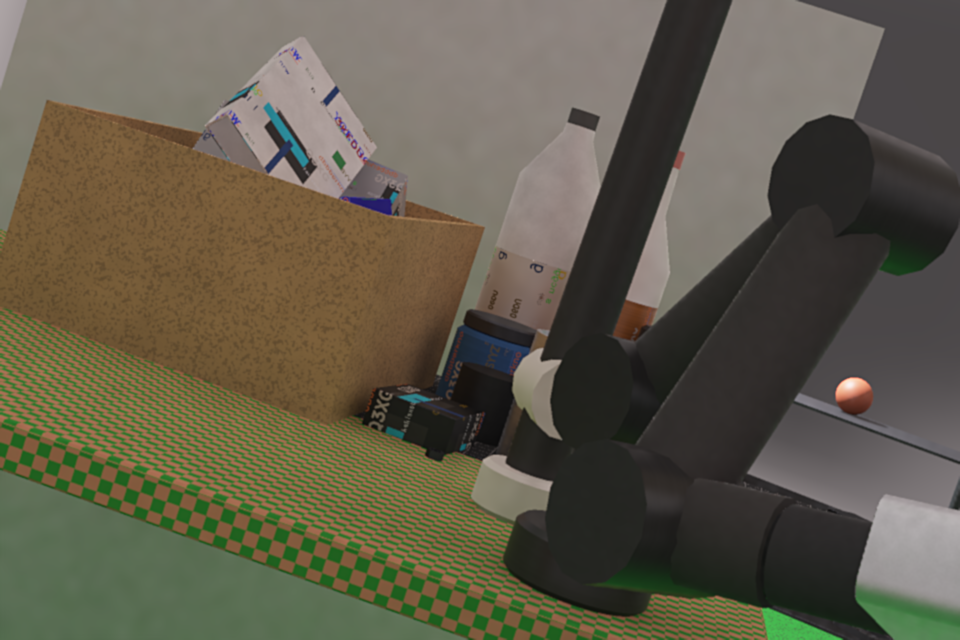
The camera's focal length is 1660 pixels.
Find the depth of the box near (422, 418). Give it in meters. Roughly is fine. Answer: 1.3m or so.
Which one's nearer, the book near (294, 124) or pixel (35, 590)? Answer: That's the book near (294, 124).
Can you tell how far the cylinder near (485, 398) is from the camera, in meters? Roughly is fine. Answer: I'd estimate 1.4m.
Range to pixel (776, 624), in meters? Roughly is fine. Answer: Approximately 5.2m.
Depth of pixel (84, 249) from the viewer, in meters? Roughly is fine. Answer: The depth is 1.3m.
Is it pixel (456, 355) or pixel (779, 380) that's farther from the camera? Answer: Pixel (456, 355) is more distant.
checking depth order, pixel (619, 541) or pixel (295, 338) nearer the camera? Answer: Pixel (619, 541), by the look of it.
